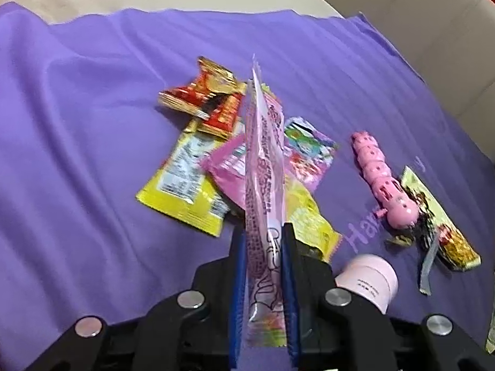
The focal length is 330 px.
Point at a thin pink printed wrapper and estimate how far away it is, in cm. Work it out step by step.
Pixel: (264, 119)
Edges: (245, 204), (284, 203)
Size in pixels = sqrt((284 - 245)**2 + (204 - 203)**2) = 39 px
Actual size ~ 1.5 cm
Depth = focal length * actual size / size in pixels = 330 * 1.5 / 39 = 12.7 cm
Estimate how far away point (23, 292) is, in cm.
13.9
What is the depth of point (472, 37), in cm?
70.2
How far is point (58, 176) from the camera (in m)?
0.194
